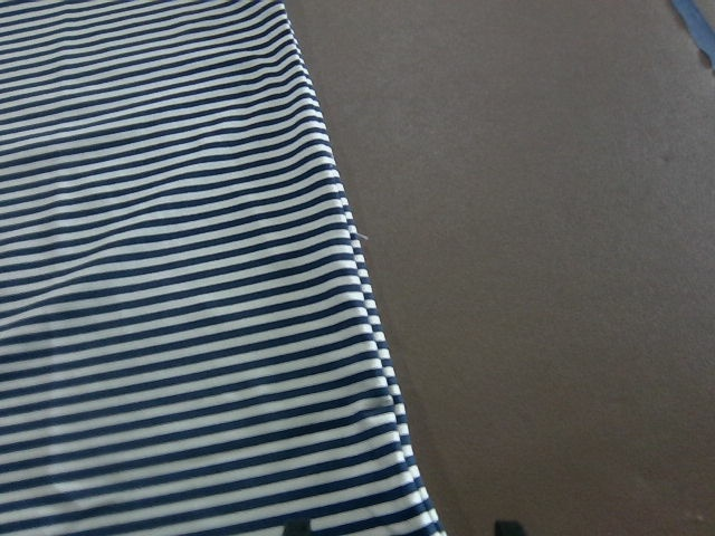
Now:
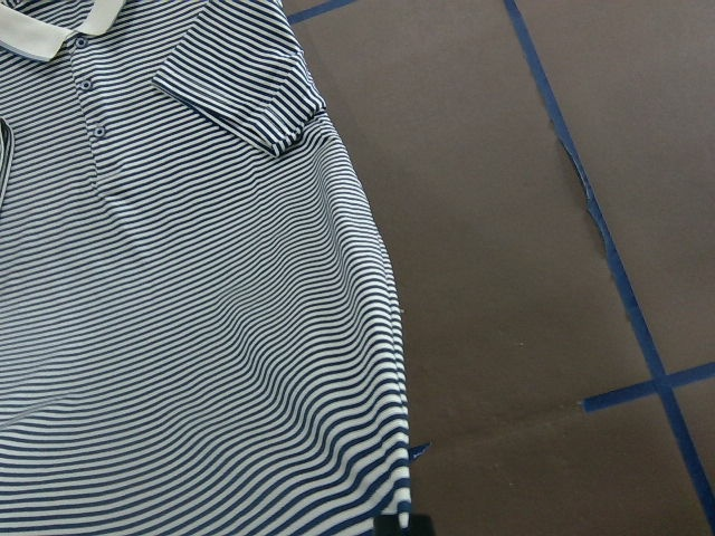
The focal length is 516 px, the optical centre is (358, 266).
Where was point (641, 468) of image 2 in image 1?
out of view
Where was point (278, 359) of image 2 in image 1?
out of view
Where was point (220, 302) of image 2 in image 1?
out of view
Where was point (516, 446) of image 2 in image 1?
out of view
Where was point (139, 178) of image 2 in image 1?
out of view
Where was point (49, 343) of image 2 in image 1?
out of view
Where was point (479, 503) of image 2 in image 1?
out of view
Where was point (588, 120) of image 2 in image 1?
out of view
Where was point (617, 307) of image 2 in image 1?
out of view
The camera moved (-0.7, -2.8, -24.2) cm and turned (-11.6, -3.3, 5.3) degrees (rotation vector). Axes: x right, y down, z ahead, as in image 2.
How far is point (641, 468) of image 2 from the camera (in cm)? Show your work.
In image 1: out of view, so can't triangulate
Depth by eye ≈ 37.5 cm
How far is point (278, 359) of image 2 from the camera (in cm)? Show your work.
In image 1: out of view, so can't triangulate
Depth by eye ≈ 30.3 cm
